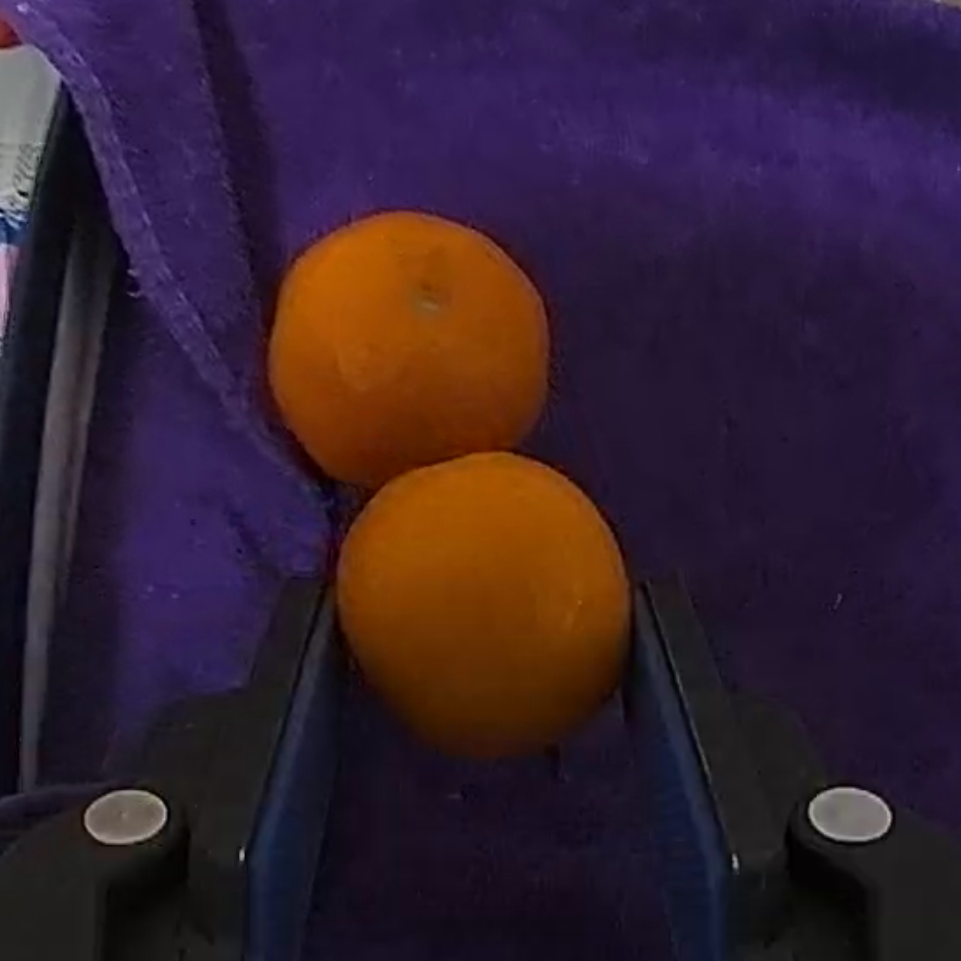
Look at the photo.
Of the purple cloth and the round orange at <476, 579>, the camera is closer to the round orange.
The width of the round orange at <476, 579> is 0.029m.
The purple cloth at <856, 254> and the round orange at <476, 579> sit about 0.138m from each other.
